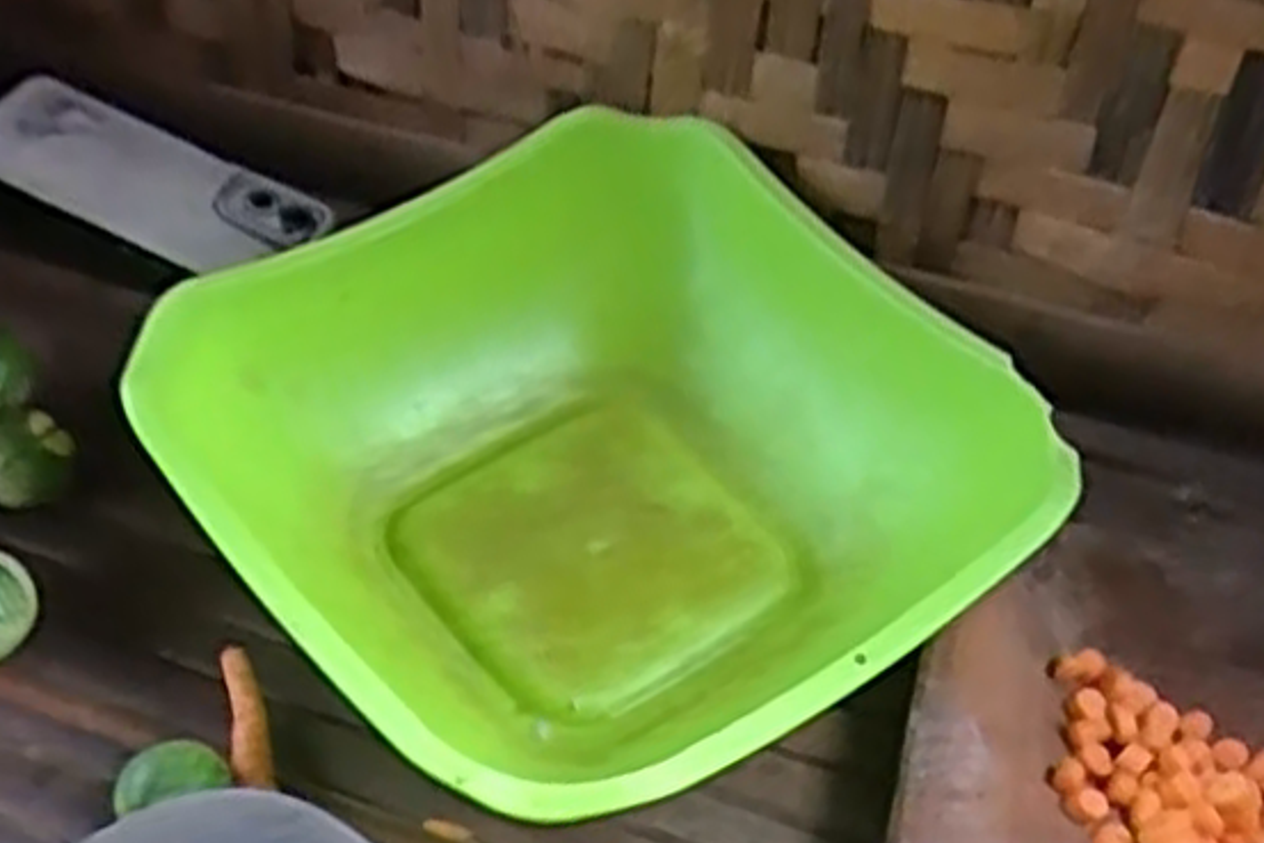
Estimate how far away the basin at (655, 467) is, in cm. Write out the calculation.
Edge pixels: (322, 679), (880, 267)
Actual size ~ 27.0 cm
Apparent size = sqrt((880 - 322)**2 + (679 - 267)**2) = 694 px
Focal length ~ 1470 px
Distance from the camera = focal length * actual size / apparent size = 1470 * 27.0 / 694 = 57.2 cm
